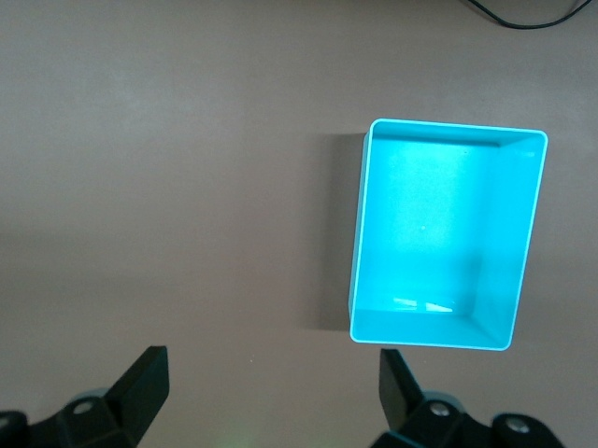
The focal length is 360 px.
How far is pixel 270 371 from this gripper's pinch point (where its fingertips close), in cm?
53.8

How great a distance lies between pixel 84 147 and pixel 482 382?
81.0cm

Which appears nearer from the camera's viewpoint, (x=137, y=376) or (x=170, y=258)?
(x=137, y=376)

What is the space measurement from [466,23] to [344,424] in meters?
0.721

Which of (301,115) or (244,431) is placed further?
(244,431)

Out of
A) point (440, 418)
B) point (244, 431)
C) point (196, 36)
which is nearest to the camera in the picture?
point (440, 418)

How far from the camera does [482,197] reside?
0.604 meters

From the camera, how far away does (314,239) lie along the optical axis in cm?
61.5

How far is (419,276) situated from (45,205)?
25.59 inches

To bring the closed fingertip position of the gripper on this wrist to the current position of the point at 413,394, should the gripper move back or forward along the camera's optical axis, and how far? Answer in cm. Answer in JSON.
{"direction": "back", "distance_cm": 4.9}

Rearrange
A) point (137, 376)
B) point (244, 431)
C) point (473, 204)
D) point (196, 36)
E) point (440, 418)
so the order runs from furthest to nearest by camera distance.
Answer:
point (244, 431) → point (473, 204) → point (196, 36) → point (137, 376) → point (440, 418)

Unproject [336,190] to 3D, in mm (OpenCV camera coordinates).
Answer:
(59, -57, 601)

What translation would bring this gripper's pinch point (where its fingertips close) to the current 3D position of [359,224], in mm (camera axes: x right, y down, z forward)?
(99, -61, 387)

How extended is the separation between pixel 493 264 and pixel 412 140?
245mm

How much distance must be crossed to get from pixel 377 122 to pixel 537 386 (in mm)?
580

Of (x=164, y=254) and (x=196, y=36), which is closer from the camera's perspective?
(x=196, y=36)

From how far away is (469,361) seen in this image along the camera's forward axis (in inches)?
25.75

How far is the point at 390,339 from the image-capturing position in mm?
541

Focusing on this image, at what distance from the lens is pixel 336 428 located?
0.679 meters

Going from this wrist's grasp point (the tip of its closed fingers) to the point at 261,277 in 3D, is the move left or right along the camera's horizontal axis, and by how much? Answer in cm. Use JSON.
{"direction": "left", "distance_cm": 5.9}

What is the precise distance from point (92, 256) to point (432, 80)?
2.092 ft

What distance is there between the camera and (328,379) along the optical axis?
2.169 ft

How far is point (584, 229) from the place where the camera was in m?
0.611

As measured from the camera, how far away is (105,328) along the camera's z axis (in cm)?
64.4

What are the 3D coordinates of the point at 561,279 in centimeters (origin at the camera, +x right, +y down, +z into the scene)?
(45.5, 9.5, 62.7)

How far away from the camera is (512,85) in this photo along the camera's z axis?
0.571m

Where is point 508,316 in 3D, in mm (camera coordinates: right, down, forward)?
(316, 140, 547)
